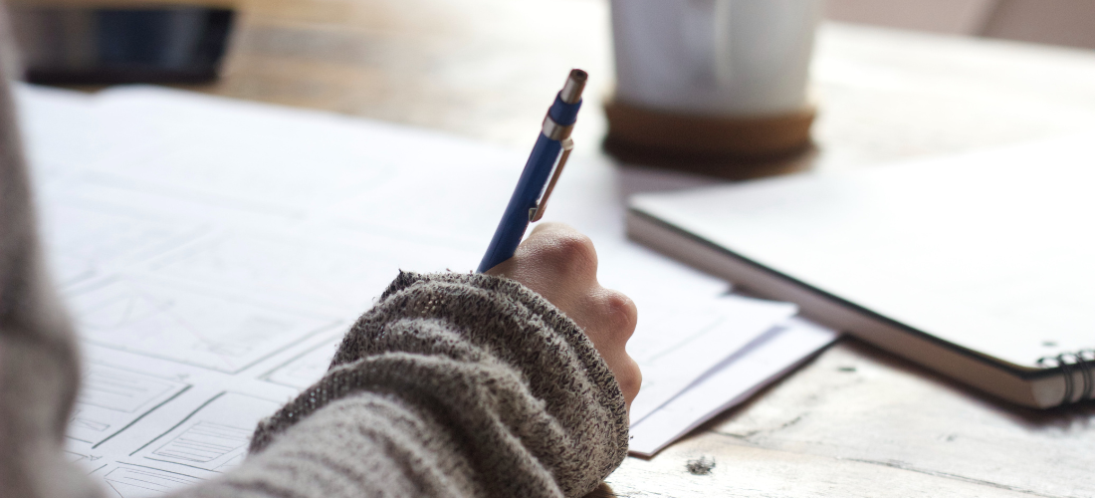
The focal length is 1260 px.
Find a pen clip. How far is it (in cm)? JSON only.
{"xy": [550, 184], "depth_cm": 50.0}
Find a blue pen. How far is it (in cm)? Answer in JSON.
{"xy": [538, 172], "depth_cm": 49.3}
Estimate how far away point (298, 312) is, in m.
0.62
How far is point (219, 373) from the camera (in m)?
0.56
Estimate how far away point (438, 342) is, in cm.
43.5
